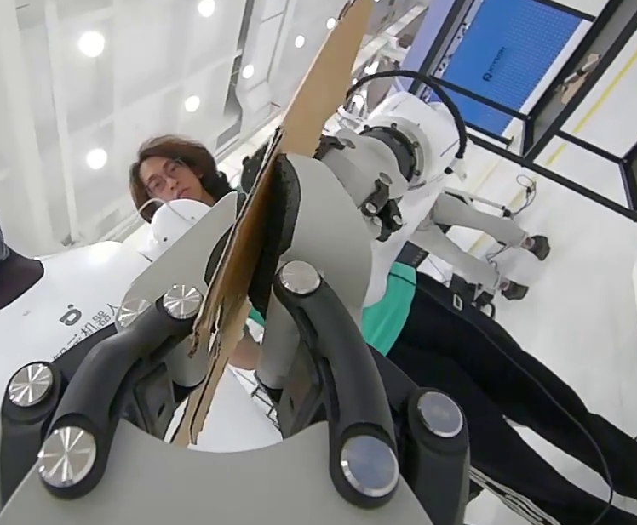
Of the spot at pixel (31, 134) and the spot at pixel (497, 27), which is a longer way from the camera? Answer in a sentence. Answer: Of the spot at pixel (31, 134) and the spot at pixel (497, 27), the one with the larger depth is the spot at pixel (497, 27).
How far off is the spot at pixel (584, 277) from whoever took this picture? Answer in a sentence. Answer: The spot at pixel (584, 277) appears at a camera distance of 6.8 ft.
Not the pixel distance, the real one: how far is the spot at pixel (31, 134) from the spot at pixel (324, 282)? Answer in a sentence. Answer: Going straight from the spot at pixel (31, 134) to the spot at pixel (324, 282) covers 12.6 ft.
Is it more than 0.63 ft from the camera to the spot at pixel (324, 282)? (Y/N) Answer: N
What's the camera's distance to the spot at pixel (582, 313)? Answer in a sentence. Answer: The distance between the lens and the spot at pixel (582, 313) is 6.4 ft.
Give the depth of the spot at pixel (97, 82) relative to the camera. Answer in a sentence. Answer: Looking through the camera, the spot at pixel (97, 82) is about 11.2 ft away.
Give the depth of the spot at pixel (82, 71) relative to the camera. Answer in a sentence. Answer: The spot at pixel (82, 71) has a depth from the camera of 10.5 ft.
